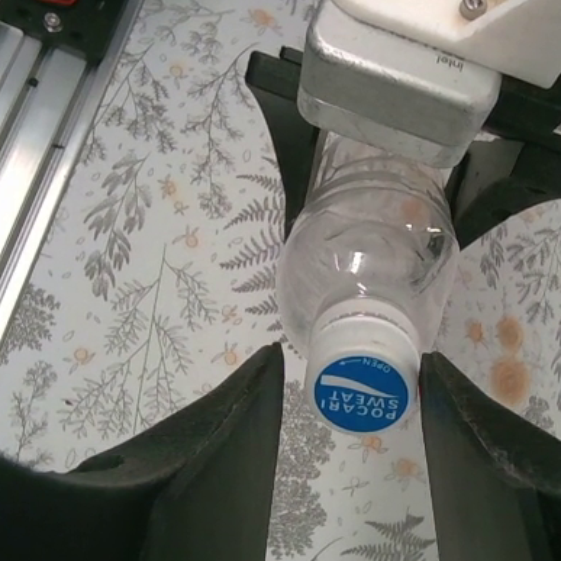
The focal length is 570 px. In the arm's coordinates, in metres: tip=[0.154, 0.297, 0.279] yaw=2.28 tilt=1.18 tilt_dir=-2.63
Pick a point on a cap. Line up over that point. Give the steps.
Cap: at (363, 387)
Spot straight below the gripper: (351, 363)
Offset right in the image: about 0.002 m
Offset up in the image: about -0.007 m
Image right, in the arm's axes = (cos(yaw), sin(yaw)) = (cos(2.28), sin(2.28)) = (-0.651, 0.759)
Image up, in the arm's axes = (-sin(yaw), cos(yaw)) = (-0.759, -0.651)
Move = offset right * image right + offset up * image up = 0.002 * (-0.651, 0.759) + (-0.007) * (-0.759, -0.651) = (0.004, 0.006) m
Target = tip + move = (0.154, 0.297) + (0.004, 0.006) = (0.158, 0.303) m
Distance to move = sqrt(0.004^2 + 0.006^2) = 0.007 m
Lined up before moving (within 0.02 m)? 0.007 < 0.02, so yes
